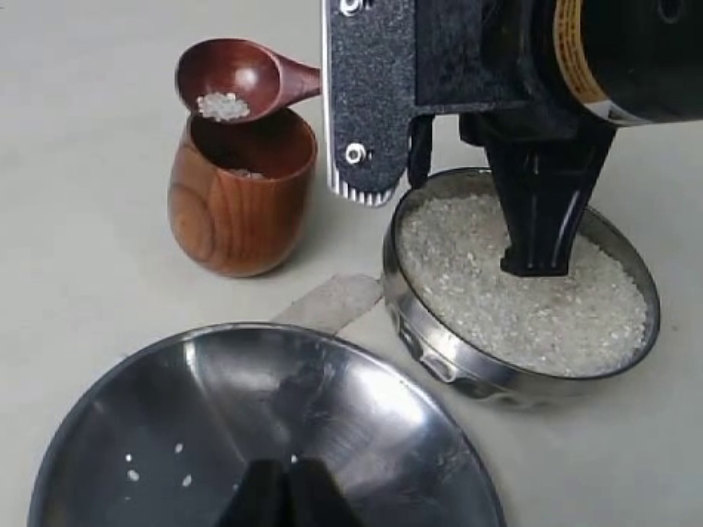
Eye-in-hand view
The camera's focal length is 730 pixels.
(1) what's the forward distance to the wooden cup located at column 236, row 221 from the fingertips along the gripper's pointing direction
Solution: 247 mm.
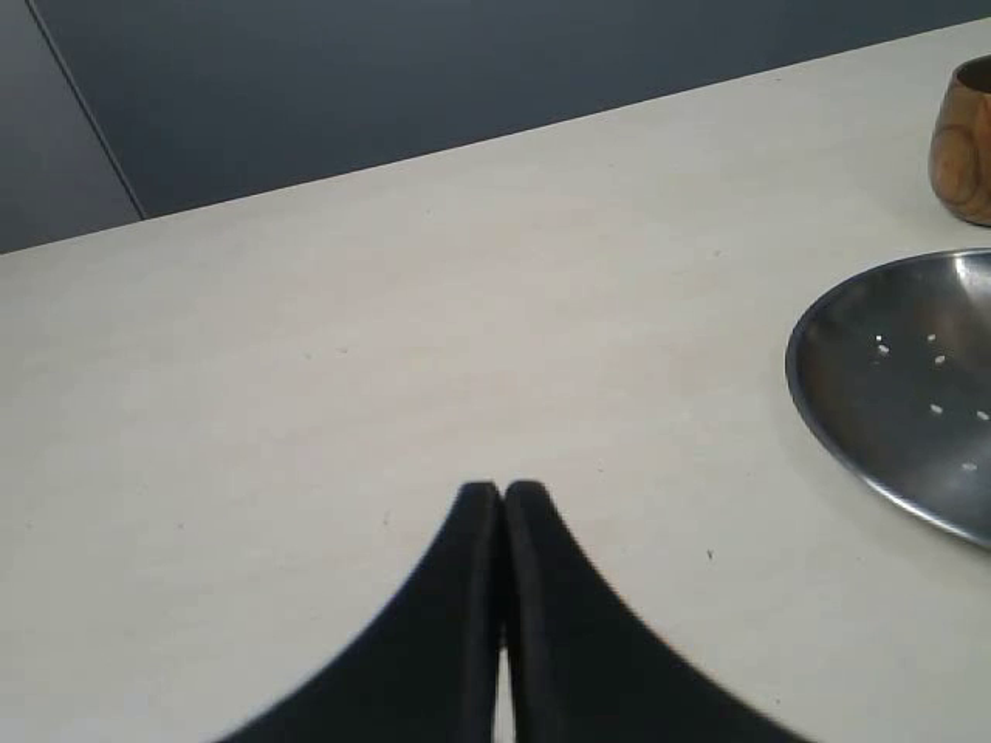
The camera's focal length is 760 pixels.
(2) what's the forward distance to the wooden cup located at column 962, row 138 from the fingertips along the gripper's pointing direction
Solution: 312 mm.
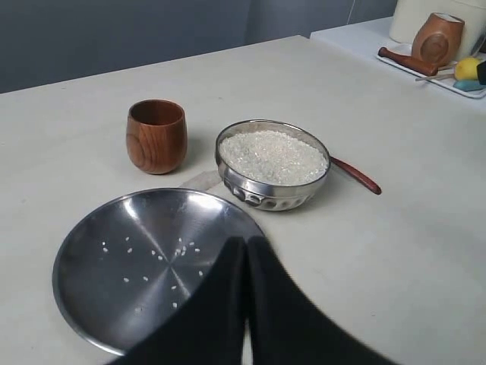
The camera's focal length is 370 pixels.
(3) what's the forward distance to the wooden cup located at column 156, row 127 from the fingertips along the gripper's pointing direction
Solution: 316 mm.
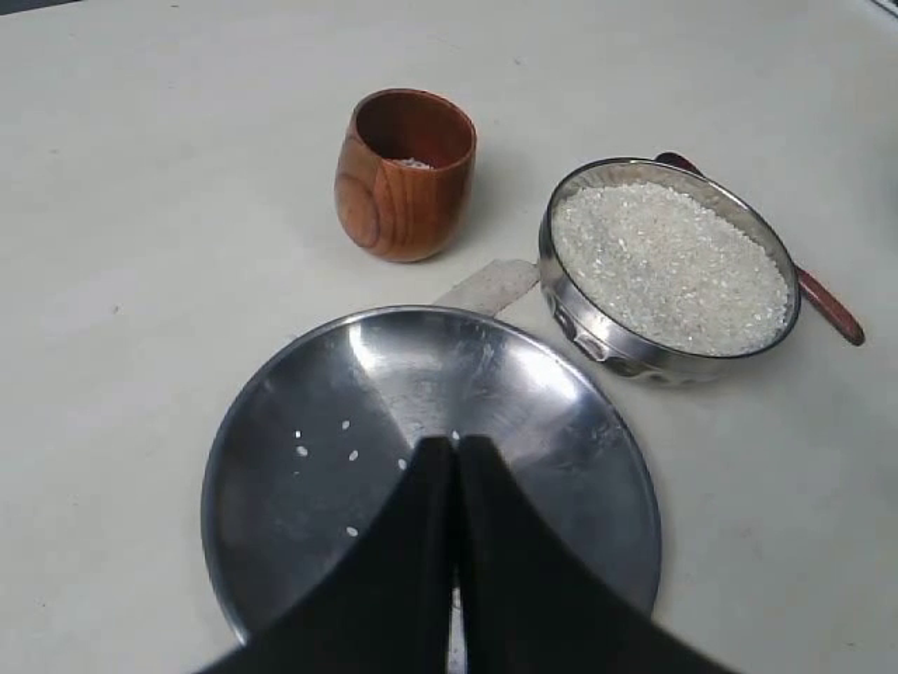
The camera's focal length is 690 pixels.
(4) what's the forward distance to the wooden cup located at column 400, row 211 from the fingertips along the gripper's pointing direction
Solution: 248 mm.
